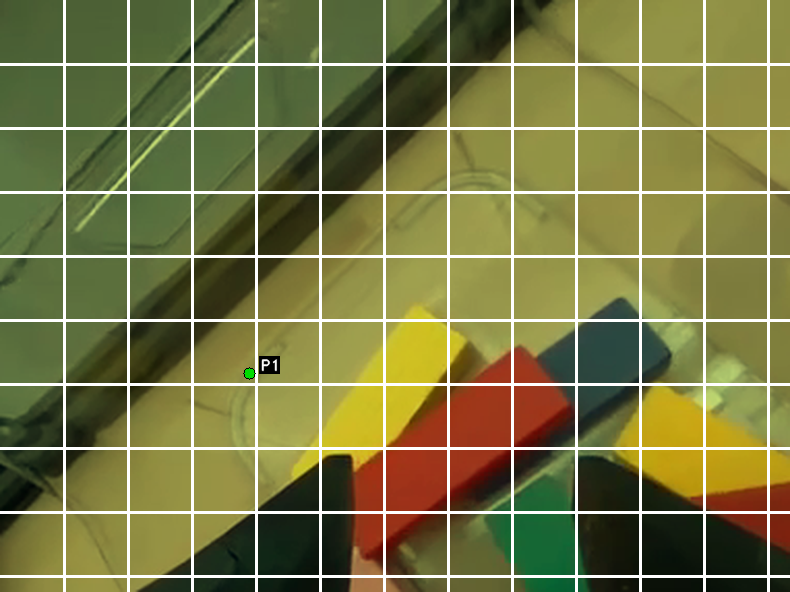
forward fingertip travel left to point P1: 14.9 cm
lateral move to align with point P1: left 6.9 cm
